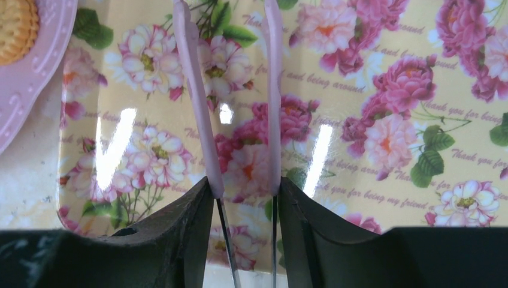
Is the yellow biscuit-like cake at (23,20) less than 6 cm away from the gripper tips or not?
no
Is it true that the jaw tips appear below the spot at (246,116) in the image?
yes
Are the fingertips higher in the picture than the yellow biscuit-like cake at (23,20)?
no
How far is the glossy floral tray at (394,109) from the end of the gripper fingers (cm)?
9.4 cm
